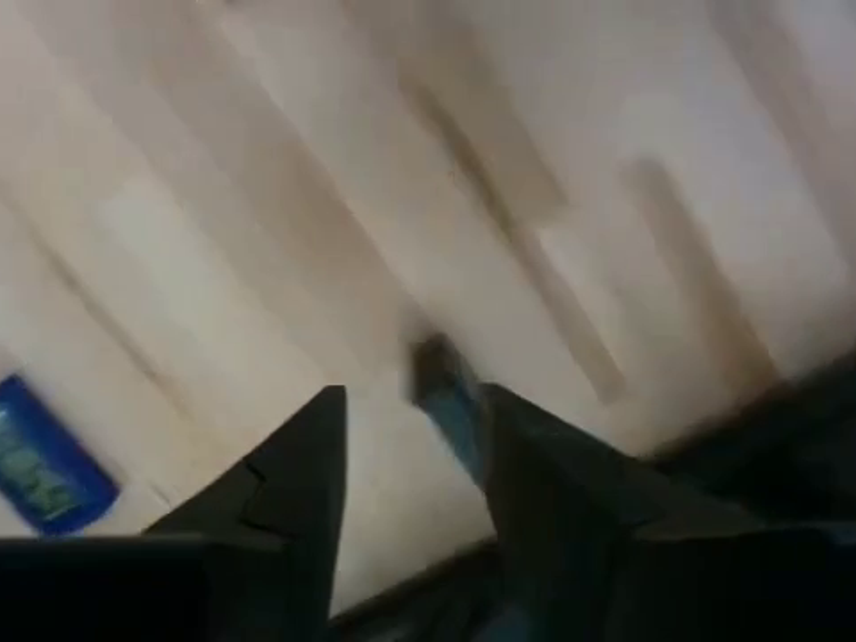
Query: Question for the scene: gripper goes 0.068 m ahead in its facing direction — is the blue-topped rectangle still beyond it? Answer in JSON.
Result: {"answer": true}
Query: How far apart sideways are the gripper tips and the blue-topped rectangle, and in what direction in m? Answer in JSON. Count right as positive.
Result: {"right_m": -0.140}
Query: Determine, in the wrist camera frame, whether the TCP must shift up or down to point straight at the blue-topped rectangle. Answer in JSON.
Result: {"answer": "down"}
